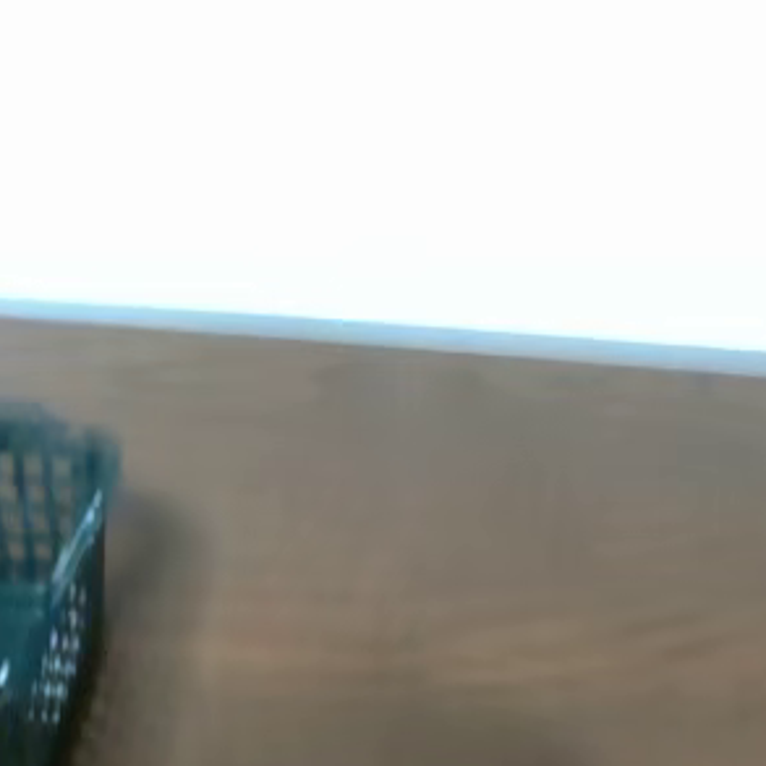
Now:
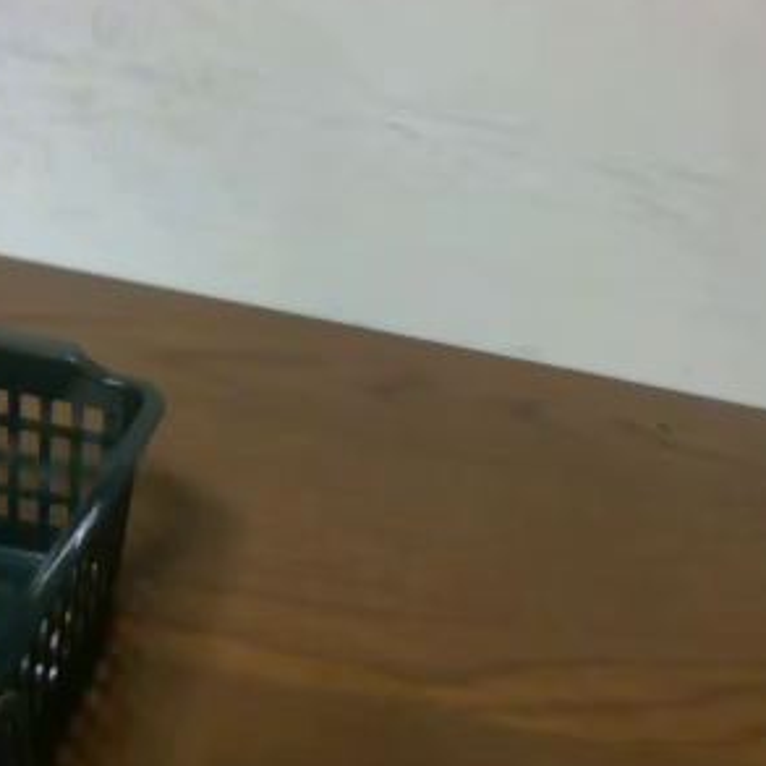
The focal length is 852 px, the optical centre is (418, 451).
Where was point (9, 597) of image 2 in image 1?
[11, 631]
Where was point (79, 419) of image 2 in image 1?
[49, 467]
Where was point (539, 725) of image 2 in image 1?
[485, 677]
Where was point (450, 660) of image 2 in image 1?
[405, 630]
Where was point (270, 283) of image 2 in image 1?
[214, 286]
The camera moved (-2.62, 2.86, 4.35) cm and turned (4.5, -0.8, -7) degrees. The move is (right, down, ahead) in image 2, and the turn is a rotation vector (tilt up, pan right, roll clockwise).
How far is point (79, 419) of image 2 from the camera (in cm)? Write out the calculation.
Match in image 1: (49, 467)
Lens distortion: small
With the camera's turn undone = (49, 467) rotated by (-4.5, 0.8, 7) degrees = (59, 489)
Parallax in y = 489 - 419 = 70 px
Pixels from centre = 489 - 451 = 38 px
Depth = (focal length × move down - pixels from centre × move ahead) / parallax = (852 × 2.86 - 38 × 4.35) / 70 = (2436.72 - 165.3) / 70 = 2271.42 / 70 = 32.4 cm
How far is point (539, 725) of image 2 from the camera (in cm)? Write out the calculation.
Match in image 1: (485, 677)
Lens distortion: small
With the camera's turn undone = (485, 677) rotated by (-4.5, 0.8, 7) degrees = (466, 758)
Parallax in x = 466 - 539 = -73 px
Pixels from centre = 466 - 418 = 48 px
Depth = (focal length × move right - pixels from centre × move ahead) / parallax = (852 × (-2.62) - 48 × 4.35) / (-73) = (-2232.24 - 208.8) / (-73) = -2441.04 / (-73) = 33.4 cm
